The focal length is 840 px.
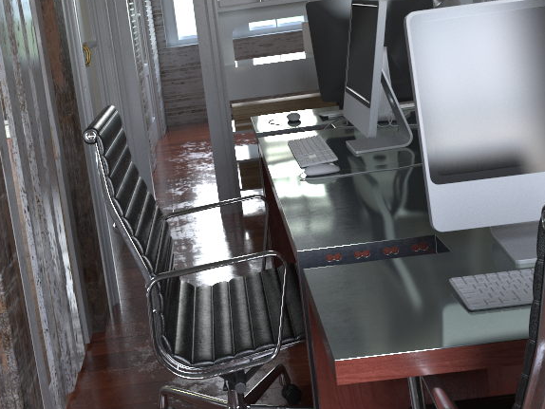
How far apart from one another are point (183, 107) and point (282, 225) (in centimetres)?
553

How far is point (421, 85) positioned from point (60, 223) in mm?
1763

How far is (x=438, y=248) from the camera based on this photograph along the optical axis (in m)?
1.84

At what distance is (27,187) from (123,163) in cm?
48

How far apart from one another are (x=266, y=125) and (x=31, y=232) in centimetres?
122

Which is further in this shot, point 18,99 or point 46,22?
point 46,22

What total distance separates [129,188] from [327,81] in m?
1.39

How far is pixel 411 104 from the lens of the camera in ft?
11.4

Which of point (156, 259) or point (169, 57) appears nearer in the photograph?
point (156, 259)

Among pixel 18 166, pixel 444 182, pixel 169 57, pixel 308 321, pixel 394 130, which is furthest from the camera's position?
pixel 169 57

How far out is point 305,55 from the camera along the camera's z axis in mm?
4996

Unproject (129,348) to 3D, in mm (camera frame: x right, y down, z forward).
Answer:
(-551, 555, 3260)

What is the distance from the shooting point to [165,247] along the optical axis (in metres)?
2.30

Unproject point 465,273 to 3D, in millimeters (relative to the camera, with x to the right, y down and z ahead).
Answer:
(353, 125, 1610)

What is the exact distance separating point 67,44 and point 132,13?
117 inches

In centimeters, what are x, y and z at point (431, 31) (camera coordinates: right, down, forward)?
(30, -33, 160)

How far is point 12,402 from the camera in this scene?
211 centimetres

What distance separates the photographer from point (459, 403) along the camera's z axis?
5.45ft

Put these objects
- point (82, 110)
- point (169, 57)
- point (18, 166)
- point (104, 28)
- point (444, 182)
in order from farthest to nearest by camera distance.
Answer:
point (169, 57) > point (104, 28) > point (82, 110) > point (18, 166) > point (444, 182)

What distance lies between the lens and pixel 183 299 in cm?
243

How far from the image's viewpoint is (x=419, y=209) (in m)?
2.05

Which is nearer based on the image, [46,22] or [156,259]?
[156,259]

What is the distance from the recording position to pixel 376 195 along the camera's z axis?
2216 mm
